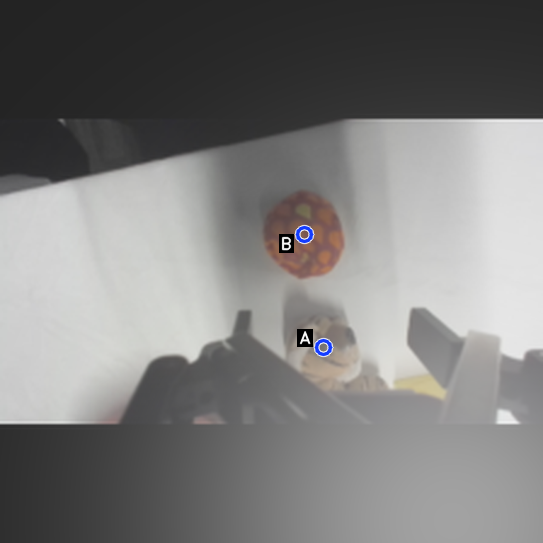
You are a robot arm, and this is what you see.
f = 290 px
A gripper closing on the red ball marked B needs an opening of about 0.060 metres.
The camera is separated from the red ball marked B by 0.218 metres.
